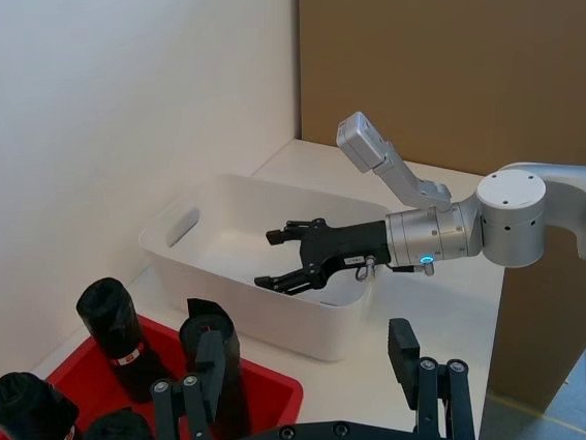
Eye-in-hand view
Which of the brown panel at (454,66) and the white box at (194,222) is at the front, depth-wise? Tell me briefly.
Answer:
The white box is closer.
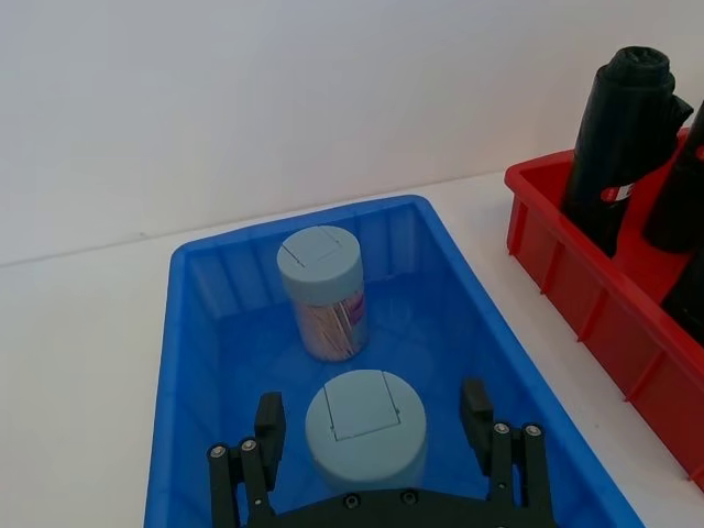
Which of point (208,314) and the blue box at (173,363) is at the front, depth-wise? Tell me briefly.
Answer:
The blue box at (173,363) is closer.
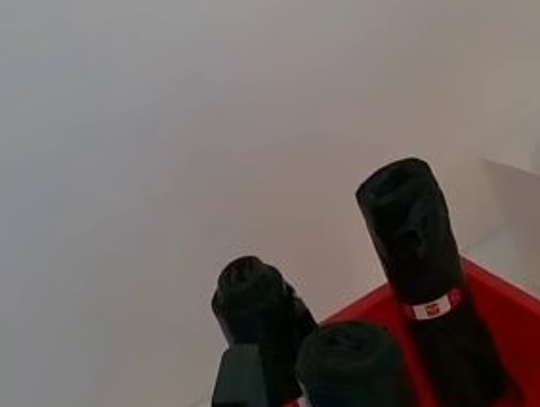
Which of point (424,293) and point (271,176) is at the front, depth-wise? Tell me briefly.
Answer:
Point (424,293) is closer.
